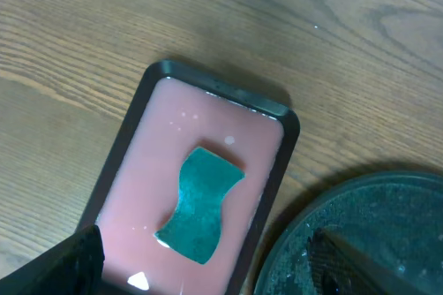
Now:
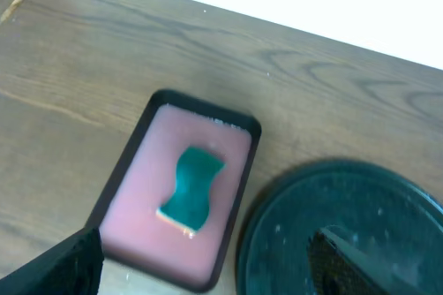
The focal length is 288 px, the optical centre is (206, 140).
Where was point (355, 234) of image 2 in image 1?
[402, 263]
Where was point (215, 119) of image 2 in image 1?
[234, 102]
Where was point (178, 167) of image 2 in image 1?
[182, 174]
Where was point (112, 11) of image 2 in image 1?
out of view
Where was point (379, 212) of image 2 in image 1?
[441, 237]
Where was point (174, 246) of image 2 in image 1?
[176, 270]
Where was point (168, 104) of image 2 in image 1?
[170, 78]
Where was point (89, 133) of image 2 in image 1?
[66, 117]
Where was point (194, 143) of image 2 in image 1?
[205, 138]
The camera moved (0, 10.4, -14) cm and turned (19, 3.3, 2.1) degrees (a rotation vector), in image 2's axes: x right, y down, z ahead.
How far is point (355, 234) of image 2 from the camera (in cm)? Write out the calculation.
In image 1: (402, 263)
Lens distortion: small
Corrected for the turn = (402, 263) rotated by (-19, -3.3, -2.1) degrees = (426, 382)
Shift in y = 382 - 234 = 148 px
Pixels from centre = 382 - 140 = 242 px
Depth = (focal length × move down - pixels from centre × move ahead) / shift = (288 × 10.4 - 242 × (-14)) / 148 = (2995.2 - (-3388)) / 148 = 6383.2 / 148 = 43.1 cm
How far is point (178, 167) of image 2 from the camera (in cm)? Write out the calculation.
In image 1: (182, 174)
Lens distortion: small
Corrected for the turn = (182, 174) rotated by (-19, -3.3, -2.1) degrees = (165, 281)
Shift in y = 281 - 167 = 114 px
Pixels from centre = 281 - 140 = 141 px
Depth = (focal length × move down - pixels from centre × move ahead) / shift = (288 × 10.4 - 141 × (-14)) / 114 = (2995.2 - (-1974)) / 114 = 4969.2 / 114 = 43.6 cm
